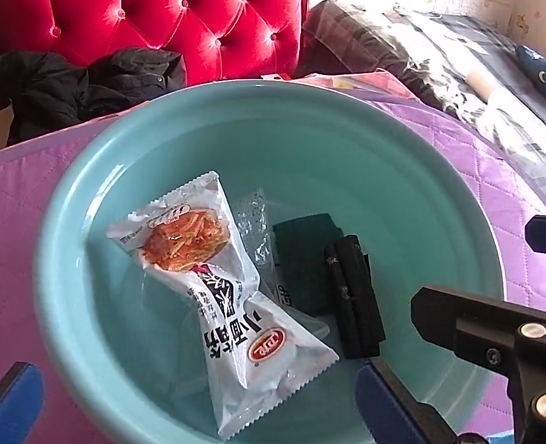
Prompt: Based on this photo, what's the distance between the surface at [16, 41] and the surface at [320, 236]? Answer in cm.
Response: About 94 centimeters.

Prompt: From this vantage point, how far off is the surface at [20, 117]? Answer in cm.
Response: About 69 centimeters.

Prompt: How far into the scene is the surface at [427, 108], counting from the camera? Answer in cm.
Response: About 45 centimeters.

Prompt: In the actual world, the surface at [351, 57] is how far from the surface at [20, 117]? Answer in cm.
Response: About 100 centimeters.

Prompt: Is the surface at [351, 57] in excess of 190 centimeters from the lens? Reply YES or NO.
Response: NO.

Prompt: Order the surface at [320, 236] and the surface at [16, 41] by distance to the camera: which is closest?
Response: The surface at [320, 236].

Prompt: More than 31 centimeters between the camera and the surface at [176, 241]? Reply YES or NO.
Response: NO.

